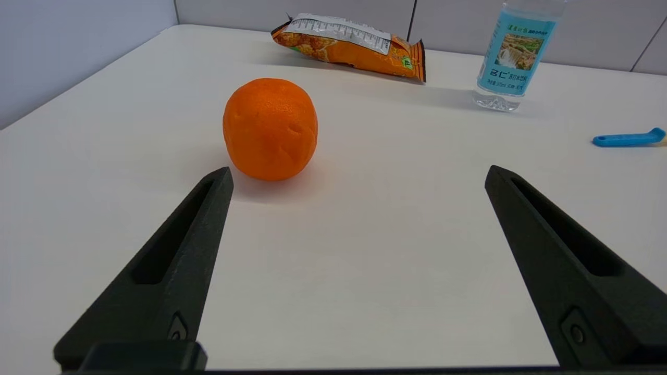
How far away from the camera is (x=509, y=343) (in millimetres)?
188

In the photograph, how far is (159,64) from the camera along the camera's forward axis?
44.3cm

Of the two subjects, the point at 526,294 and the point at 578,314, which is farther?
the point at 526,294

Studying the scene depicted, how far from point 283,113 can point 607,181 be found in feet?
1.021

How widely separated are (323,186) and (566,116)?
13.68 inches

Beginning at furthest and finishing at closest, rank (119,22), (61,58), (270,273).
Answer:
(119,22)
(61,58)
(270,273)

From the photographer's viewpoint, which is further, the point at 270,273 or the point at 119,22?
the point at 119,22

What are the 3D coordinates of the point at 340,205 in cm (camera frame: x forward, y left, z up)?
(26.3, -0.1, -1.0)

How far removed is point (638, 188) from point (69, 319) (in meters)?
0.454

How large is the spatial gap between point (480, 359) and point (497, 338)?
18 mm

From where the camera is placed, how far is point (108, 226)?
0.228 meters

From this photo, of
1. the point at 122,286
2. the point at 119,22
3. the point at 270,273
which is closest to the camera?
the point at 122,286

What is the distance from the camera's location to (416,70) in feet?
1.513

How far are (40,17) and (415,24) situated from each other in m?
0.506

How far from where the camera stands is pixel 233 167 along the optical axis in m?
0.288

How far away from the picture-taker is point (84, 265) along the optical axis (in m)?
0.204

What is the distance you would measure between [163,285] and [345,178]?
22.6 cm

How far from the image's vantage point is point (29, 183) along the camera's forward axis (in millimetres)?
254

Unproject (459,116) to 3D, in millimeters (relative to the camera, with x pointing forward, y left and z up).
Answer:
(397, -144, 89)

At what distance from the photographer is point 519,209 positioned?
3.94 inches

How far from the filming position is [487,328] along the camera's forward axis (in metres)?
0.193

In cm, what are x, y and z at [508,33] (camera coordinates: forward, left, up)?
(37.0, -18.9, 17.6)
